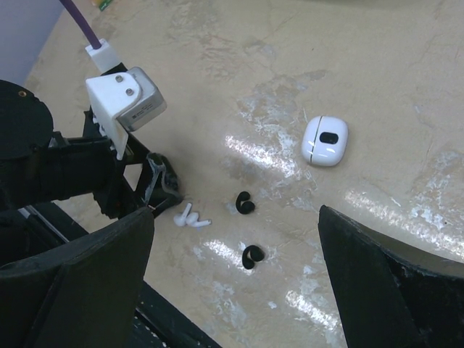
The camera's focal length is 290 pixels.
In this image, how far are the gripper's fingertips from the black earbud @ column 245, row 208?
(A) 37.0 centimetres
(B) 76.5 centimetres
(C) 17.9 centimetres
(C)
the white charging case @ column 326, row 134 less than 7.6 centimetres from the end effector fingertips
(A) No
(B) Yes
(A)
